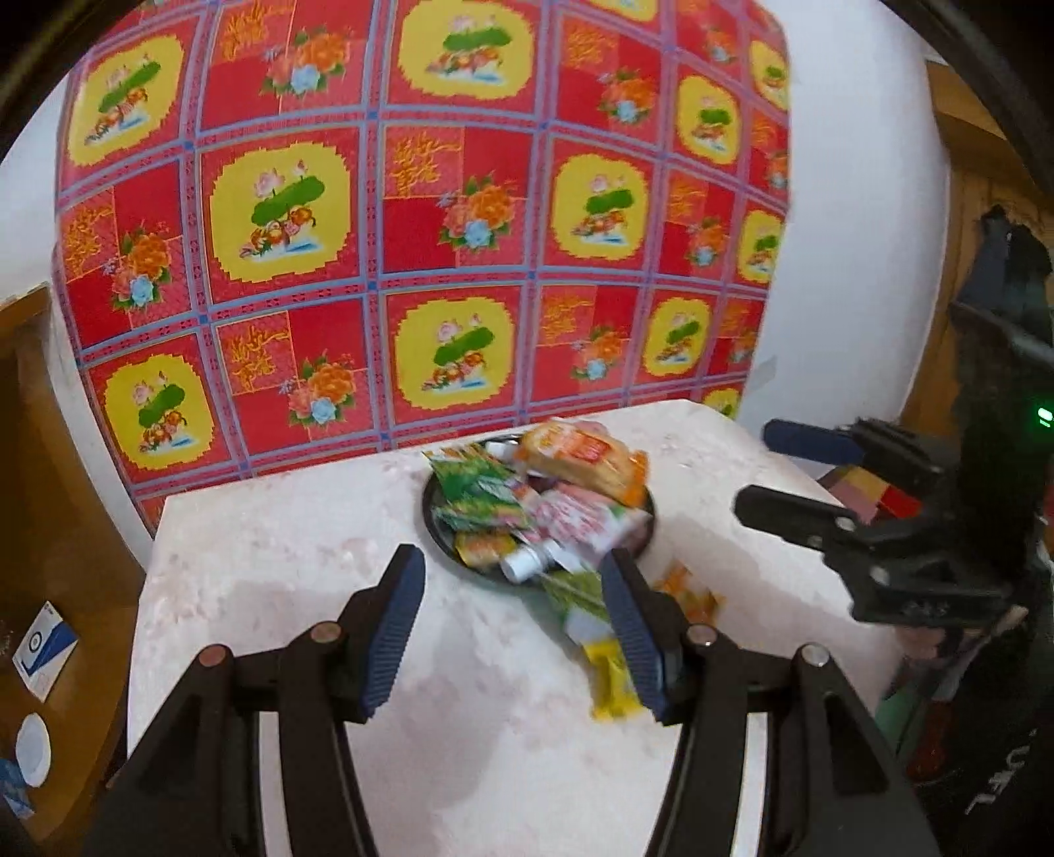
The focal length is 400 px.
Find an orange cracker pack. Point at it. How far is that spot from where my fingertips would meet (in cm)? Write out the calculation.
Where the fingertips would meet: at (510, 554), depth ≈ 13.1 cm
Orange cracker pack: at (580, 458), depth ≈ 27.9 cm
Forward = object depth - fingertip depth = 27.9 - 13.1 = 14.8 cm
Right of the fingertips ≈ 4.9 cm
Down from the fingertips ≈ -2.8 cm
Straight-line distance = sqrt(forward^2 + right^2 + down^2) = sqrt(14.8^2 + 4.9^2 + (-2.8)^2) = 15.8 cm
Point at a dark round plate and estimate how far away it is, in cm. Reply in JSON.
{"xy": [436, 535], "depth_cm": 26.2}
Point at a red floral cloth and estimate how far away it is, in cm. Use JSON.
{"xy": [421, 217], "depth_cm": 28.6}
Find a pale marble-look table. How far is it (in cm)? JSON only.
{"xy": [296, 580], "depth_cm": 23.8}
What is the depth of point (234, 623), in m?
0.199
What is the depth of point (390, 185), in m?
0.258
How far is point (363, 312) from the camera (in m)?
0.310
